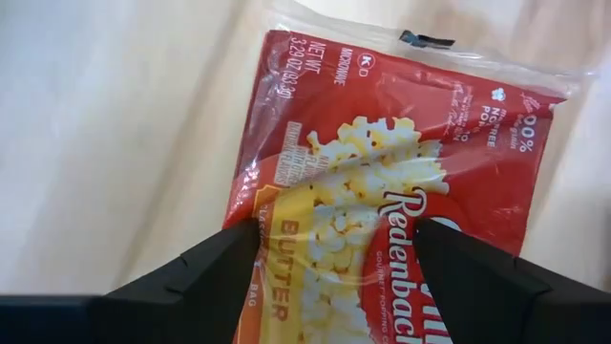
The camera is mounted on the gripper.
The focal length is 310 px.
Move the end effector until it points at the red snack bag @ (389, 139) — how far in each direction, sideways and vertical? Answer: Move 0.017 metres right and 0.031 metres up to align with the red snack bag.
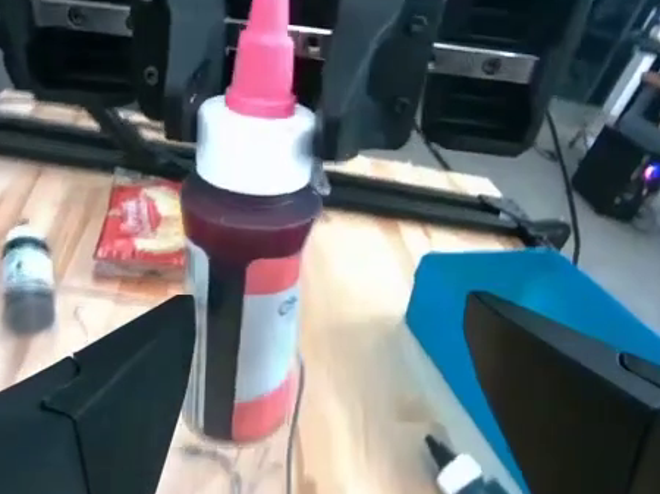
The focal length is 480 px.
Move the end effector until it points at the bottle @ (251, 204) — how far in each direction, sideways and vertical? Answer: Move 0.020 metres left and 0.028 metres up to align with the bottle @ (251, 204).
